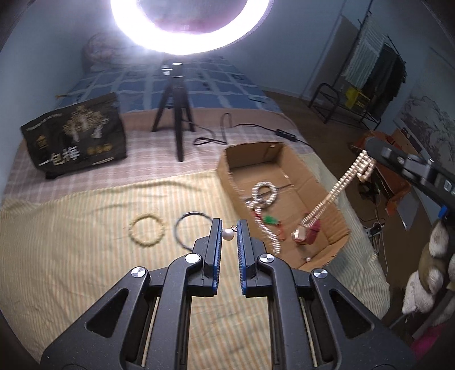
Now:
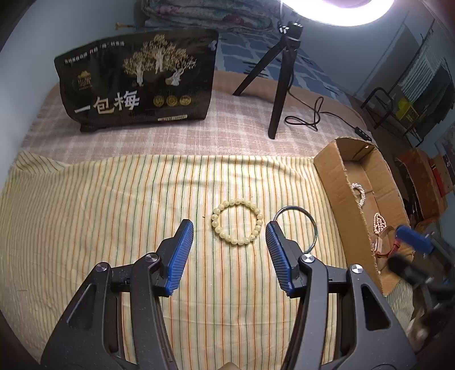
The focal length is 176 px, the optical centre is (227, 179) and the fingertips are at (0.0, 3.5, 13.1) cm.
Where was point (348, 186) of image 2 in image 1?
[231, 186]
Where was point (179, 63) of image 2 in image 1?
[98, 121]
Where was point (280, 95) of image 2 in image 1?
[177, 126]
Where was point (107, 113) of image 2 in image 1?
[60, 164]
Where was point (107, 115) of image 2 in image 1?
[61, 165]
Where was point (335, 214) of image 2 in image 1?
[239, 213]
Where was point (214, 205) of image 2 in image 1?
[130, 219]
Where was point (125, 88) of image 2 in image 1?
[68, 145]
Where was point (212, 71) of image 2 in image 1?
[120, 121]
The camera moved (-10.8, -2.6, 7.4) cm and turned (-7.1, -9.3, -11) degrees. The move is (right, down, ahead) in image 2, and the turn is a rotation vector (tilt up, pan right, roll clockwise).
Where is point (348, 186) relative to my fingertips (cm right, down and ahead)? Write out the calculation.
Same point in image 1: (231, 186)
Lens distortion: too large to triangulate
Depth ≈ 19.4 cm
Right of the camera ≈ 16.0 cm
Down from the camera ≈ 0.9 cm
Offset = (right, down, depth) - fingertips = (16.0, 0.9, 19.4) - (0.0, 3.5, 13.1) = (16.0, -2.6, 6.3) cm
If I closed now, would that point be between the fingertips? no
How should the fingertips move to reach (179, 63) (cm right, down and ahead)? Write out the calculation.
Same point in image 1: (98, 121)
Lens distortion: too large to triangulate
Depth ≈ 18.5 cm
Right of the camera ≈ -6.2 cm
Down from the camera ≈ -15.1 cm
Offset = (right, down, depth) - fingertips = (-6.2, -15.1, 18.5) - (0.0, 3.5, 13.1) = (-6.2, -18.6, 5.4) cm
If I closed now, would that point be between the fingertips? no
